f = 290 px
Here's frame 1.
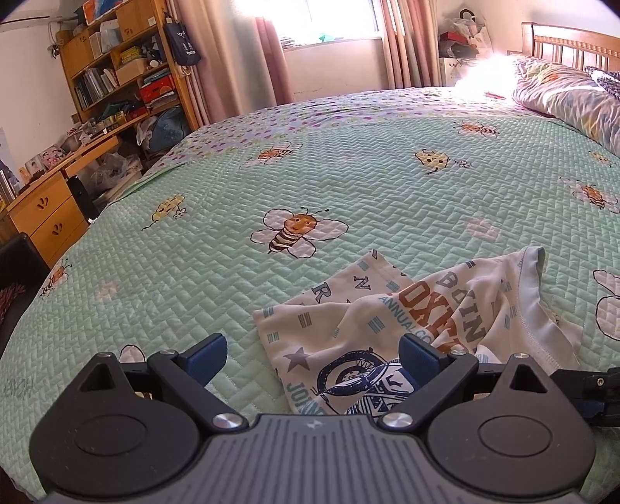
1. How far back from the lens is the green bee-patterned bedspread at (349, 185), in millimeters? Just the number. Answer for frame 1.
487
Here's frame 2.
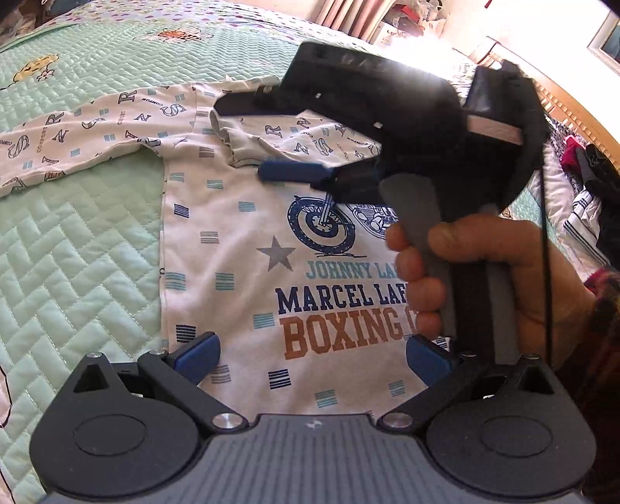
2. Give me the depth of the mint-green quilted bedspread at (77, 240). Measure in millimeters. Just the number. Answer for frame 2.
137
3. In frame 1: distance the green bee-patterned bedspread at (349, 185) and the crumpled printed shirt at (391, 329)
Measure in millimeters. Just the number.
320
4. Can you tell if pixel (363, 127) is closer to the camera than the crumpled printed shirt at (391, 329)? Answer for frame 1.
no
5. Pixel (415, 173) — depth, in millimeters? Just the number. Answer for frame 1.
486
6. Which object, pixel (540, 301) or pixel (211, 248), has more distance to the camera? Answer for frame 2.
pixel (211, 248)
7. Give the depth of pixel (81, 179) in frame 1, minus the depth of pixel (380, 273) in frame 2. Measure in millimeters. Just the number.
1280
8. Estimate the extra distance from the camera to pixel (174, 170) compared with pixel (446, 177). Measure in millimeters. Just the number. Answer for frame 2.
73
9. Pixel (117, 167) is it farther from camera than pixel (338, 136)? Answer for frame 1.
yes
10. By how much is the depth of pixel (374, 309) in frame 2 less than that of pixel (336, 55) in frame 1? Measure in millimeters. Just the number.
1734
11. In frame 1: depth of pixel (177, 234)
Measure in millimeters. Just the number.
482
